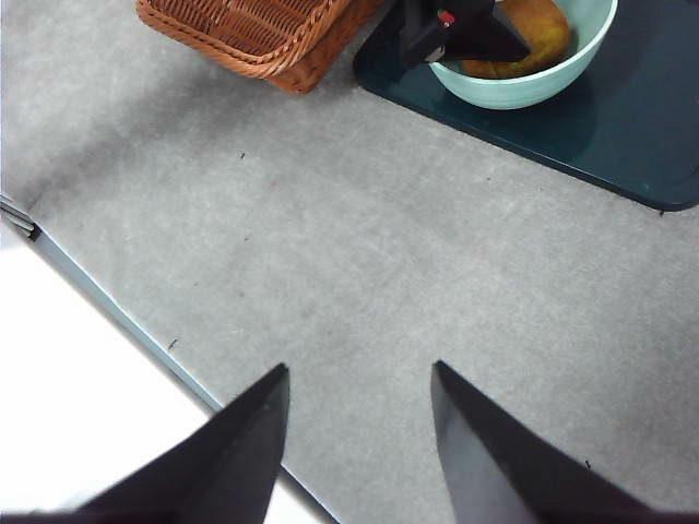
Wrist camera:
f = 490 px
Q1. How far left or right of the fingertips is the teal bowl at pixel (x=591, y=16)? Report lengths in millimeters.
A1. 146 mm right

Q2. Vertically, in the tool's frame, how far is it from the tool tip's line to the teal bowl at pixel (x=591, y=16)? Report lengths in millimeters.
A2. 103 mm up

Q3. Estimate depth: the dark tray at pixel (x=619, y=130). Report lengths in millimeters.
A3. approx. 314 mm

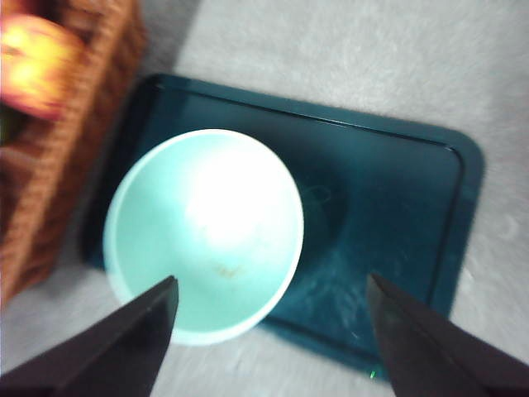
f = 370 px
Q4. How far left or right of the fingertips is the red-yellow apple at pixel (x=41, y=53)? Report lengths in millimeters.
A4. 156 mm left

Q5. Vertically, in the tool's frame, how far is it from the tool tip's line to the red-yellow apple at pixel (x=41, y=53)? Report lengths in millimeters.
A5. 72 mm up

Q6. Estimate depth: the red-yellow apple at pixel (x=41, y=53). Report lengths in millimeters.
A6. approx. 254 mm

